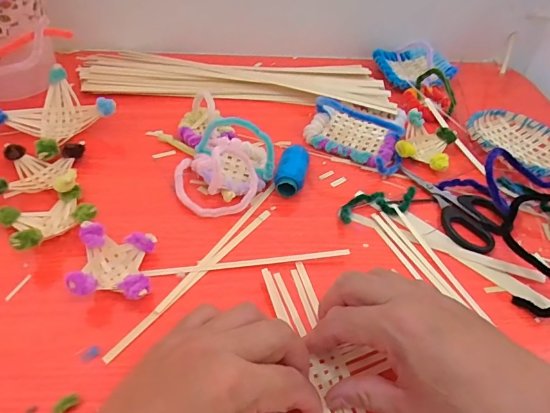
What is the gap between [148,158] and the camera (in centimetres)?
38.9

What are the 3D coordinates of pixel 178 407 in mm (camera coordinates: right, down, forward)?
(-43, 90, 180)

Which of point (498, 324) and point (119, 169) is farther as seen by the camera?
point (119, 169)

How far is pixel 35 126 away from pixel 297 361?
0.335 meters

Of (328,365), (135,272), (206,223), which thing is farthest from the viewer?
(206,223)

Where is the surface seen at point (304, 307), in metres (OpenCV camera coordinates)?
(0.022, 0.074, 0.297)

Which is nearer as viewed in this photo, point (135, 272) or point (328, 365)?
point (328, 365)

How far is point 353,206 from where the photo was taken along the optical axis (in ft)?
1.189

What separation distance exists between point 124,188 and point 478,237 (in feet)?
1.040

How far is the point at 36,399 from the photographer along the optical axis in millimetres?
242

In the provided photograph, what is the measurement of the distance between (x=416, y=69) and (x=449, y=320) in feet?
1.415

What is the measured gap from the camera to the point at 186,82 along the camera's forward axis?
0.459 meters

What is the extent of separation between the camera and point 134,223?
1.106 ft

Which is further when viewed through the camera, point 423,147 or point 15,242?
point 423,147

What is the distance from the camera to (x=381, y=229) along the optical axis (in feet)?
1.156

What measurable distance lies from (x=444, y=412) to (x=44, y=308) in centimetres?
26.1

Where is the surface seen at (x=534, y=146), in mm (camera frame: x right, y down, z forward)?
(292, -67, 454)

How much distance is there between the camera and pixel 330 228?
352 millimetres

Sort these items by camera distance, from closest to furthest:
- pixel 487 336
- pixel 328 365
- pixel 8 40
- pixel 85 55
pixel 487 336
pixel 328 365
pixel 8 40
pixel 85 55

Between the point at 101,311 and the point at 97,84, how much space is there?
0.900 feet

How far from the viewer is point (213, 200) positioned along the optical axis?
1.180ft

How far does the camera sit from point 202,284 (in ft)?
0.992

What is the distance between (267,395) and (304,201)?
0.200 metres
